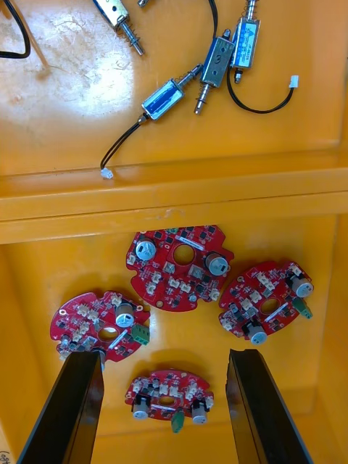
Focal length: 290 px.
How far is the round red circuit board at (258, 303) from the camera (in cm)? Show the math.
True span ≈ 9.0 cm
Edge pixels: (221, 323), (309, 277)
Apparent span = √((309 - 221)² + (323 - 277)²) = 99 px
Distance from the camera = focal length · true span / apparent span = 290 · 9.0 / 99 = 26.4 cm
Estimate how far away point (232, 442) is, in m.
0.32
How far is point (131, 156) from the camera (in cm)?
23.0
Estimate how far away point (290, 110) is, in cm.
22.4
